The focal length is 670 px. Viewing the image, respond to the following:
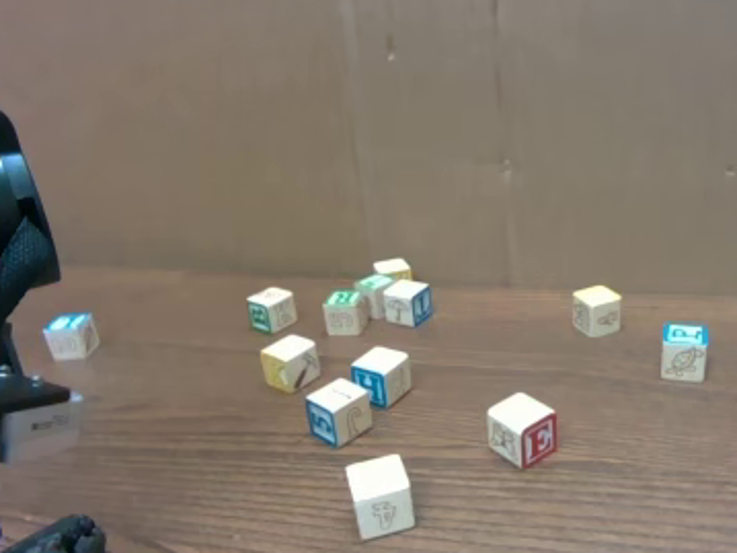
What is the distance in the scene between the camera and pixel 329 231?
0.721 m

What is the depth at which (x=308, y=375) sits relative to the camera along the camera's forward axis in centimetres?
52.2

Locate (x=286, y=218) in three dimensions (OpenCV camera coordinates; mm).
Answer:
(-85, -61, 739)

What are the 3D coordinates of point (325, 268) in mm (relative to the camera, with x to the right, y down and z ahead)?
(-44, -8, 741)

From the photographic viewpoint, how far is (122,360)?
607mm

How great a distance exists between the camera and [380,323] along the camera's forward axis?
0.607 meters

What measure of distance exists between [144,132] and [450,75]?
370mm

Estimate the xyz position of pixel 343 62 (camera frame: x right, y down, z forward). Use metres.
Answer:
(-0.020, -0.198, 0.638)

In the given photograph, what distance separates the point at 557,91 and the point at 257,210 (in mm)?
350

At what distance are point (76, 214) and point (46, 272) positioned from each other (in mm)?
700

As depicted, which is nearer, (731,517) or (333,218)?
(731,517)

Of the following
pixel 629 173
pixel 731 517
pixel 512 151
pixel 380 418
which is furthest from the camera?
pixel 512 151

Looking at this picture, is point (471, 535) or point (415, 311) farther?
point (415, 311)

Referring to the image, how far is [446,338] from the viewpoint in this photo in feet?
1.854

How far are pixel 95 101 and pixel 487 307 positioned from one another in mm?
507

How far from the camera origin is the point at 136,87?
0.765m

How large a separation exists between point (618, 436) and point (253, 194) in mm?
482

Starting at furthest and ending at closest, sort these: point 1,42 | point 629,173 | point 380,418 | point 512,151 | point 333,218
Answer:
point 1,42 → point 333,218 → point 512,151 → point 629,173 → point 380,418

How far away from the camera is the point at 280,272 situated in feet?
2.531

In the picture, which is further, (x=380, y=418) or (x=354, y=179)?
(x=354, y=179)

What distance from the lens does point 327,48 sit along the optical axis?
64.0 cm

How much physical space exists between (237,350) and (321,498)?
0.227 meters

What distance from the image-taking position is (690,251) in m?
0.563
